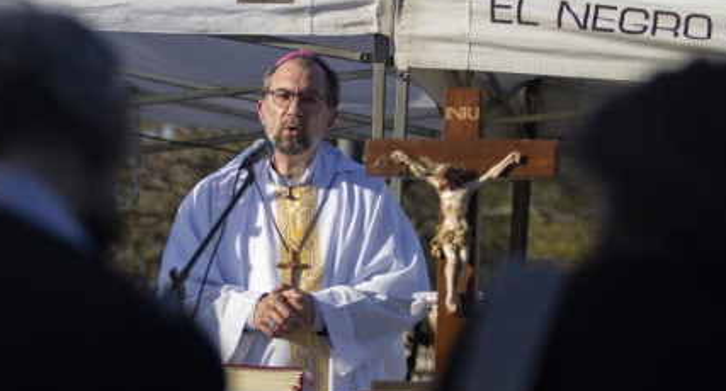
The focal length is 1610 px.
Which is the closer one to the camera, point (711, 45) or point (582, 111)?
point (711, 45)

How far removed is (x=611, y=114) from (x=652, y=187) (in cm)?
11

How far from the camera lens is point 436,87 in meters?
7.71

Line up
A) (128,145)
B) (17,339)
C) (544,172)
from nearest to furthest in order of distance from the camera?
(17,339)
(128,145)
(544,172)

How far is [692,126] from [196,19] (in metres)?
4.52

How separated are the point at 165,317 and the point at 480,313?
13.3 inches

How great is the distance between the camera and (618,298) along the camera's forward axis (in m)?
1.64

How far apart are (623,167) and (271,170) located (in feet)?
12.5

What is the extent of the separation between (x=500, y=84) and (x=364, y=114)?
1.27m

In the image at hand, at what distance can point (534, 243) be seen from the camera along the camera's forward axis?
19.6 m

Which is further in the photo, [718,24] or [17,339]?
[718,24]

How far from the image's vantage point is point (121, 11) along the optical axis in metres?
6.18

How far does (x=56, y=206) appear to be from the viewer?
5.77 ft

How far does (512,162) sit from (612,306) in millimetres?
2903

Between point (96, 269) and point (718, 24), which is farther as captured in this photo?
point (718, 24)

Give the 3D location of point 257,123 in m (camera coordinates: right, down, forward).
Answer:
(-0.66, -0.46, 10.16)

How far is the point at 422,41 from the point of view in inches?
211

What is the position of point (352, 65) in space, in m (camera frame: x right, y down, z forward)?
(-0.06, -0.72, 8.90)

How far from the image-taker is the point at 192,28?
6.08 metres

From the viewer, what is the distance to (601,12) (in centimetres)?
530

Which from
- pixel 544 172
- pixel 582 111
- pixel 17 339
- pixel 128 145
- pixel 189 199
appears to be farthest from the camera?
pixel 582 111

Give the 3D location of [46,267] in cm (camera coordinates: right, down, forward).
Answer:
(-33, 8, 167)

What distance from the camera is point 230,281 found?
5.28m
